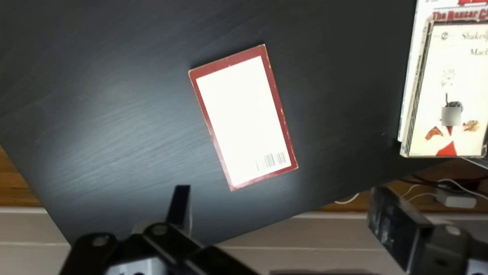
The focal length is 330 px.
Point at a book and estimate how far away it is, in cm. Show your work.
Location: (245, 119)
Endpoints: (225, 57), (268, 178)
Apparent size = sqrt((268 - 225)**2 + (178 - 57)**2) = 128 px
Real size ~ 19.0 cm
Distance = focal length * real size / apparent size = 330 * 19.0 / 128 = 49.0 cm
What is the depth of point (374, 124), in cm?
47.8
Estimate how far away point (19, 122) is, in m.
0.48
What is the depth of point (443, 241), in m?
0.11
